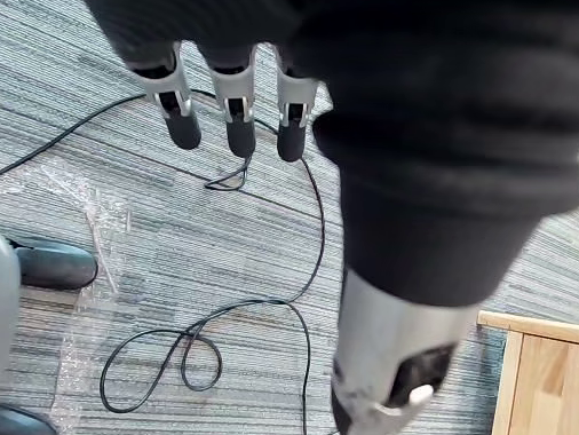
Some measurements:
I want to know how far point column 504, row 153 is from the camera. 4.1 centimeters
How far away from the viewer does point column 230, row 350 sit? 59.4 centimeters
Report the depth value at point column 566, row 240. 109.7 centimeters
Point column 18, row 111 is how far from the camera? 47.7 centimeters
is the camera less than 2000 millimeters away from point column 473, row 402 yes
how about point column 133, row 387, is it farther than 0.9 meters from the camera no
